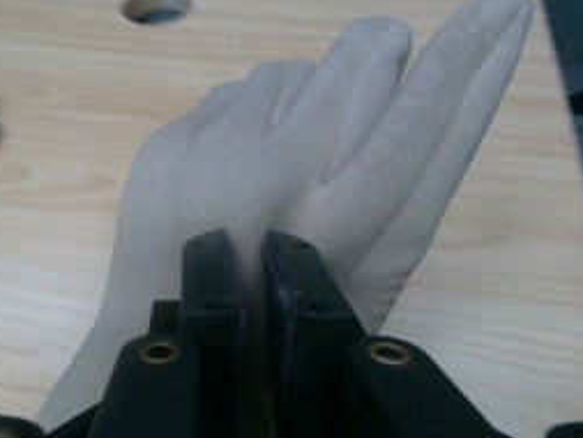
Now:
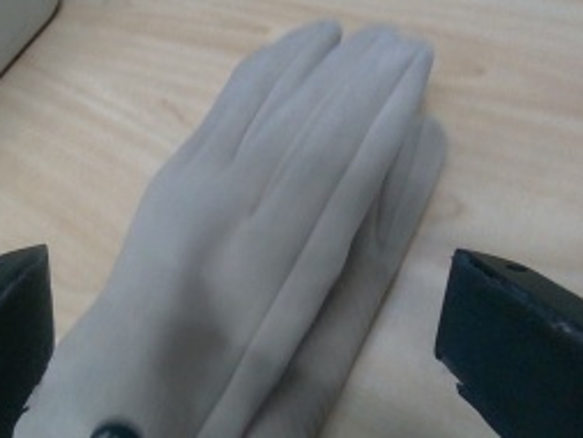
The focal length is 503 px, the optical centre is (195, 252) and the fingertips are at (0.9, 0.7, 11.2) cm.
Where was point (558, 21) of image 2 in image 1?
[88, 62]
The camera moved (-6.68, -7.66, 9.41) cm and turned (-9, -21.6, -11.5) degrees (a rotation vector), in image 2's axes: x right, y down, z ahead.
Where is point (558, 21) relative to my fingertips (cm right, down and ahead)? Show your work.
In image 1: (88, 62)
Lens distortion: small
With the camera's turn undone = (88, 62) rotated by (9, 21.6, 11.5) degrees = (331, -36)
Shift in x = 331 - 558 = -227 px
Pixels from centre = 331 - 195 = 136 px
Depth = (focal length * move right - pixels from centre * move ahead) / shift = (503 * (-6.68) - 136 * 9.41) / (-227) = (-3360.04 - 1279.76) / (-227) = -4639.8 / (-227) = 20.4 cm
Right of the camera ≈ 14.9 cm
Down from the camera ≈ -9.5 cm
Offset = (right, down, depth) - fingertips = (14.9, -9.5, 20.4) - (0.9, 0.7, 11.2) = (14.0, -10.2, 9.2) cm
Is that point where the fingertips would close? no
